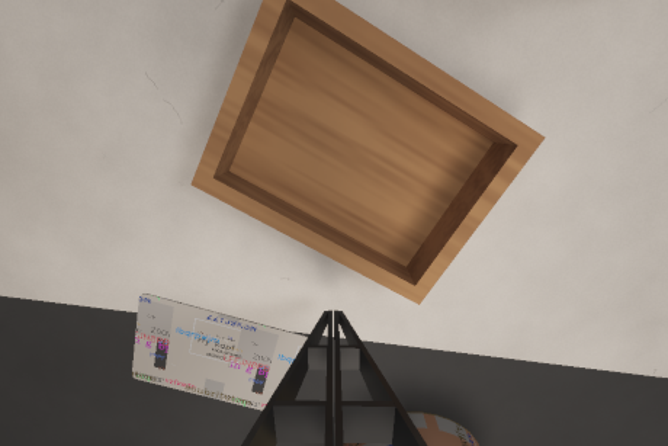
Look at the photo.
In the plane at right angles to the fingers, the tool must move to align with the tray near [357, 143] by 0.009 m right and 0.068 m up.
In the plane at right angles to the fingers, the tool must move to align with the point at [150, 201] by 0.080 m left and 0.044 m up.
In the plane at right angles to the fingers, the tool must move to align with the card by 0.062 m left and 0.034 m down.
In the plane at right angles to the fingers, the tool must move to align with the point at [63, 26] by 0.100 m left and 0.108 m up.
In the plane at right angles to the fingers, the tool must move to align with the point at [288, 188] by 0.019 m left and 0.051 m up.
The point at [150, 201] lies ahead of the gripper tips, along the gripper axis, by 0.021 m.
